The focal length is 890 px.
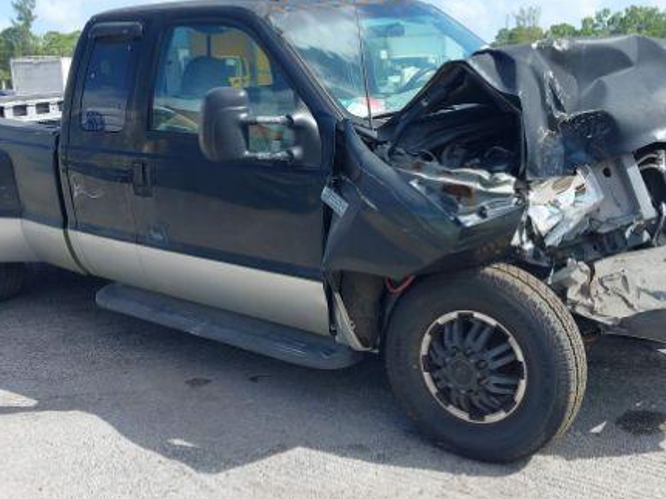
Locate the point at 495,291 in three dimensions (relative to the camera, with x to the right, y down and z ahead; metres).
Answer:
(0.66, 0.17, 3.62)

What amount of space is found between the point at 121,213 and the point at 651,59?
2927 millimetres

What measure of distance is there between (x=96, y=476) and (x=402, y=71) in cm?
250

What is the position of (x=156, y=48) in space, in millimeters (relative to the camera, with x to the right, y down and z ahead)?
(-966, -1102, 4862)

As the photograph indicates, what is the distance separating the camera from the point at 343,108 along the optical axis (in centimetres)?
413

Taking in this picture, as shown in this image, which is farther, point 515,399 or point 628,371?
point 628,371

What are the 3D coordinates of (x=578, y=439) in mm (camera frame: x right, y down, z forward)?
(1106, 855, 4018)

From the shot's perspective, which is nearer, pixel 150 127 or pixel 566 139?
pixel 566 139

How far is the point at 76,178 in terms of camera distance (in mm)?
5278

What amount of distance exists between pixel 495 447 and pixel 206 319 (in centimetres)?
181

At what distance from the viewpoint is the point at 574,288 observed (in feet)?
12.1

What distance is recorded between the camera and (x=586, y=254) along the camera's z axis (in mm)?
3736

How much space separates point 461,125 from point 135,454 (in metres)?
2.09

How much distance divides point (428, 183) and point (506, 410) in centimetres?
101

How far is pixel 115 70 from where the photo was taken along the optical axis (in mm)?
5066

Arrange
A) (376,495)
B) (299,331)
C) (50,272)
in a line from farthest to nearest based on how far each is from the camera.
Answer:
(50,272) → (299,331) → (376,495)

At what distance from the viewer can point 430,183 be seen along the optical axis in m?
3.61

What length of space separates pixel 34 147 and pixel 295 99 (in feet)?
7.14

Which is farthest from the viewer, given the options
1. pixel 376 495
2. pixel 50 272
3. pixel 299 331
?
pixel 50 272

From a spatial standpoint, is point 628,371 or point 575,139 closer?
point 575,139

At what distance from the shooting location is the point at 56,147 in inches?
214

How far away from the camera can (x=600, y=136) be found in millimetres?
3596

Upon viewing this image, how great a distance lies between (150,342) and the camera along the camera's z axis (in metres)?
5.63
